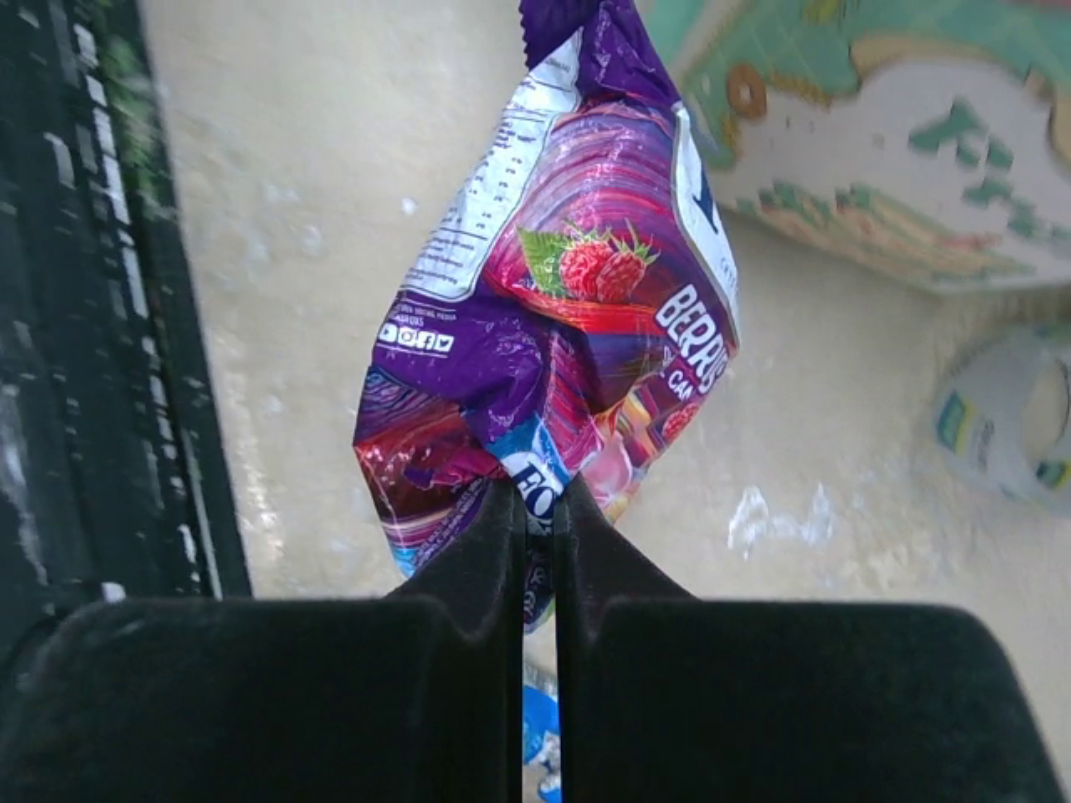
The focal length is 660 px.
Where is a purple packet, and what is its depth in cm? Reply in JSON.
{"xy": [553, 352], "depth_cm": 12.4}
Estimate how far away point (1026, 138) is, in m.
0.147
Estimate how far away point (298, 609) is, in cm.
3.5
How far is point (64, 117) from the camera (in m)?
0.268
